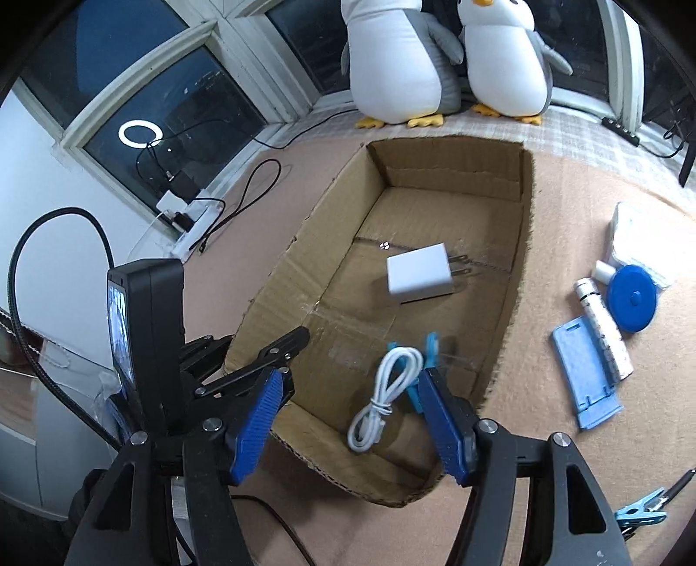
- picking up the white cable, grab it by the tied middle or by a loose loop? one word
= Middle
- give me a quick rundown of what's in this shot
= A gripper with blue finger pads is over an open cardboard box holding a white plug adapter and a bundled white cable, with two penguin plushies behind it and some small items on the right.
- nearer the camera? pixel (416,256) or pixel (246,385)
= pixel (246,385)
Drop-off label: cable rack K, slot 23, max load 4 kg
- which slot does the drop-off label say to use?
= The label says slot 23.
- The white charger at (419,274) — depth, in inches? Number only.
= 7.5
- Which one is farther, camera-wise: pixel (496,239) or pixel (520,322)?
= pixel (496,239)
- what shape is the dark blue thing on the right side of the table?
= It's round, like a disc.
